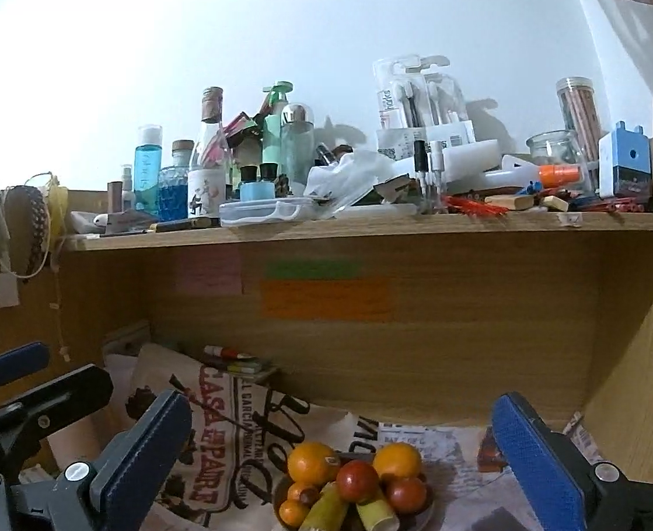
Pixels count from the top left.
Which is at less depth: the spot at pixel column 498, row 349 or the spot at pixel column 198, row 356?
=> The spot at pixel column 498, row 349
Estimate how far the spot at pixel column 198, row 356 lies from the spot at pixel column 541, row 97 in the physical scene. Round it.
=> 71 cm
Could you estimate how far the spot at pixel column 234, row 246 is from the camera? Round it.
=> 57 cm
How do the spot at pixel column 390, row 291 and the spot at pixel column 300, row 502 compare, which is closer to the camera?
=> The spot at pixel column 300, row 502
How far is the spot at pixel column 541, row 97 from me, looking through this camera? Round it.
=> 43 cm
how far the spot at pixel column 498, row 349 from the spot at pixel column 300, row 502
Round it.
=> 34 cm
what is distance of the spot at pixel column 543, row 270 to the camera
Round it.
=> 44 cm
